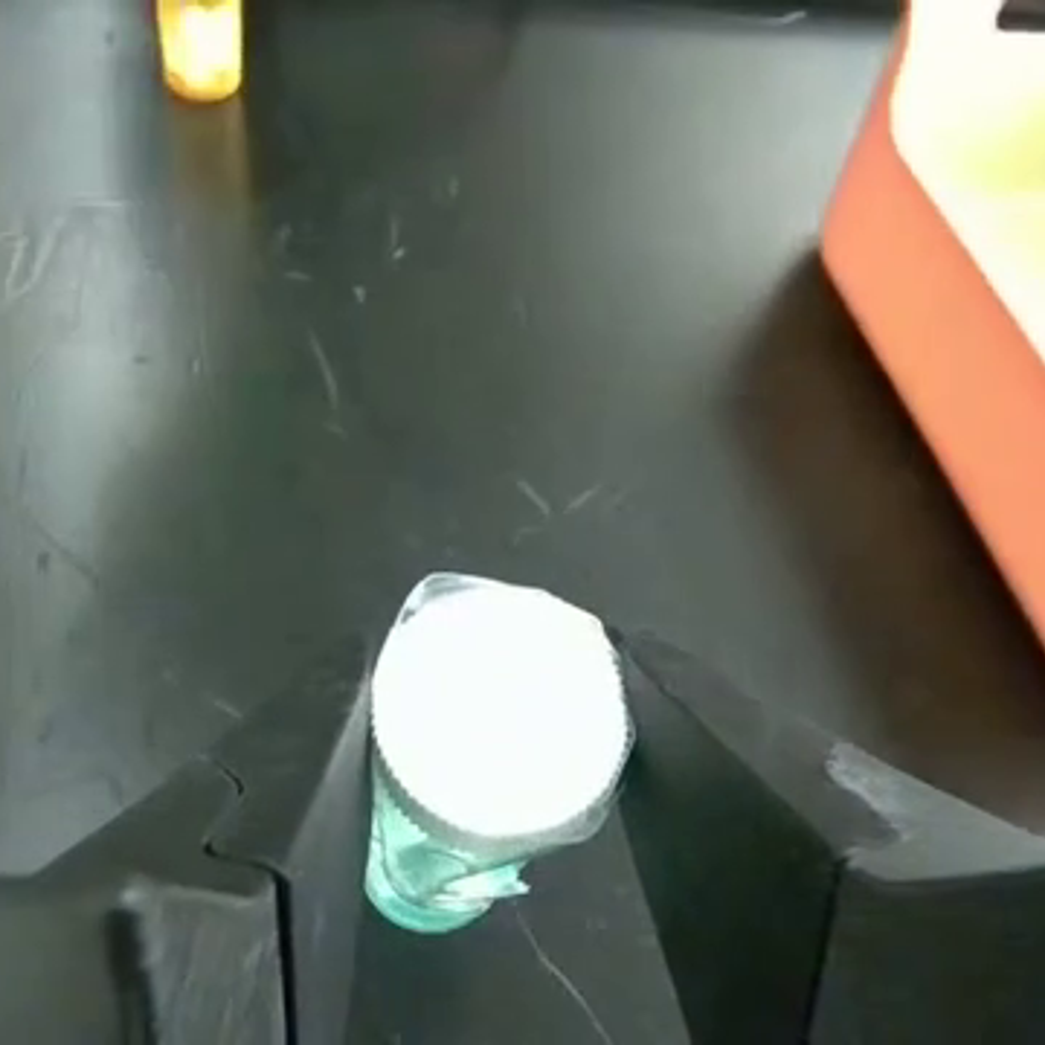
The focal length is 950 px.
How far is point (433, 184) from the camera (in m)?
0.26
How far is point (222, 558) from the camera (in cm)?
19.1
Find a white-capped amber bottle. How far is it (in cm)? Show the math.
Position in the image: (207, 62)
Opposite edges: (164, 50), (242, 50)
Size in pixels = 242 - 164 = 78 px
Real size ≈ 2.1 cm
Distance = focal length * real size / size in pixels = 950 * 2.1 / 78 = 25.6 cm
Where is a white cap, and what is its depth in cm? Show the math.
Position in the image: (497, 683)
Opposite edges: (502, 584), (502, 846)
Size in pixels = 846 - 584 = 262 px
Real size ≈ 2.7 cm
Distance = focal length * real size / size in pixels = 950 * 2.7 / 262 = 9.8 cm
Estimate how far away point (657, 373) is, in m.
0.23
